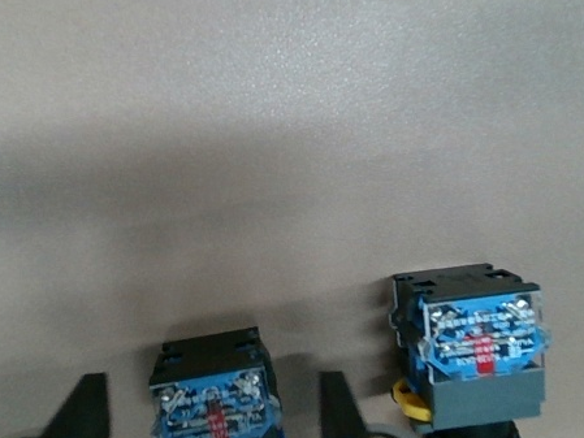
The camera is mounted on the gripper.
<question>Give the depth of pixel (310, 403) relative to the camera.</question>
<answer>0.168 m</answer>
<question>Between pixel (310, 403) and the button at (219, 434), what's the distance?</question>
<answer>0.042 m</answer>
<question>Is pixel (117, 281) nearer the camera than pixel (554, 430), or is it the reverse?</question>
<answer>Pixel (117, 281)</answer>
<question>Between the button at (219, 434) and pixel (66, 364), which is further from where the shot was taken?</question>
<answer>Pixel (66, 364)</answer>
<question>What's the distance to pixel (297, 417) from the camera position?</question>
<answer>0.169 m</answer>
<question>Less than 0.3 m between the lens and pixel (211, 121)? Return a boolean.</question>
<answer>True</answer>
